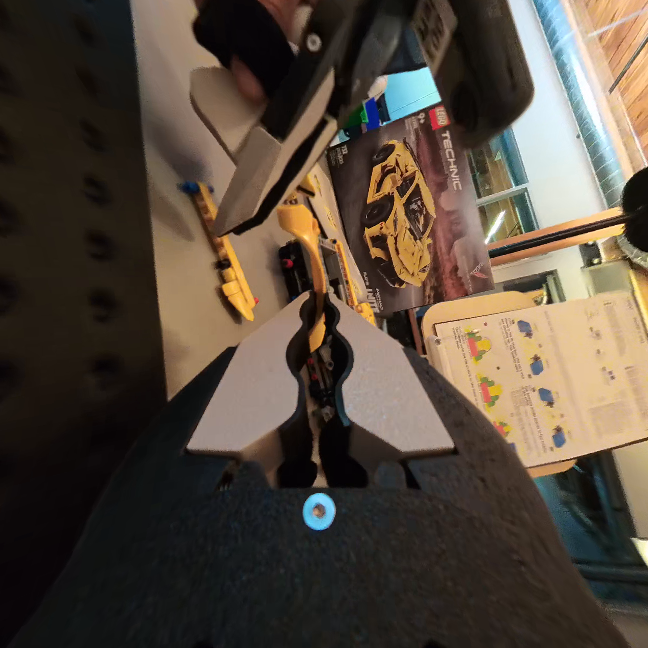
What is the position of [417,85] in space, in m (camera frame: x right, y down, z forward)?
(1.437, -3.640, 4.156)

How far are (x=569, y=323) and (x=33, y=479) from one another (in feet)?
2.418

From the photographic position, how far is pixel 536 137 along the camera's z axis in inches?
138.74

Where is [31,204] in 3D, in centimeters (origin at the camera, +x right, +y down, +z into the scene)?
(-8.4, -3.4, 7.8)

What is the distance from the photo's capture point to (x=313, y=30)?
112mm

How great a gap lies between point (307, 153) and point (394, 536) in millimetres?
200

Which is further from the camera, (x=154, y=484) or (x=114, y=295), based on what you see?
(x=114, y=295)

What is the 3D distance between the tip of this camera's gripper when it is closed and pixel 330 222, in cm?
36.8

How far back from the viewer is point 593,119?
255.0 centimetres

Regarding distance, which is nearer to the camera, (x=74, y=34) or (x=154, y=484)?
(x=154, y=484)

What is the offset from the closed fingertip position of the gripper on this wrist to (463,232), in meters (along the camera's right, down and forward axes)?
(0.278, -0.167, 0.387)

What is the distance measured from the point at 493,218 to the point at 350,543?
5360 mm

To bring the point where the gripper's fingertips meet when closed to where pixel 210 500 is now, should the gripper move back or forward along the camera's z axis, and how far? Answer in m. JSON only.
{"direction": "back", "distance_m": 0.101}

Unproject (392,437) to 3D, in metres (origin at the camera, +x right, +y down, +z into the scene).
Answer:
(0.017, 0.028, 0.066)

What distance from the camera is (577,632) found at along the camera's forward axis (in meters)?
0.037

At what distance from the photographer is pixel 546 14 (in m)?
2.794

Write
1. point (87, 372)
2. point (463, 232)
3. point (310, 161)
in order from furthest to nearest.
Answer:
1. point (463, 232)
2. point (310, 161)
3. point (87, 372)

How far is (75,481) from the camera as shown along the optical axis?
7.4 cm

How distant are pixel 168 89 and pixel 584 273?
4.394m

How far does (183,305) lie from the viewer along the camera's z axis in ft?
0.481

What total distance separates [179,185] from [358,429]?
174 mm

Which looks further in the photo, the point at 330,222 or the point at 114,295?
the point at 330,222

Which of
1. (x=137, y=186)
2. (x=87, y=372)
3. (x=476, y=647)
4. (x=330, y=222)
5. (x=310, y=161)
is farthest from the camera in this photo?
(x=330, y=222)

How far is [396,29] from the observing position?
150 mm

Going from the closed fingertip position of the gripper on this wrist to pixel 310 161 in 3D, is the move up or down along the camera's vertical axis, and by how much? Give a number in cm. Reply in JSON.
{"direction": "up", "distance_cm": 9.8}

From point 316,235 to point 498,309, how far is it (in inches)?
21.47

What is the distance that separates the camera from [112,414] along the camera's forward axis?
8.6 centimetres
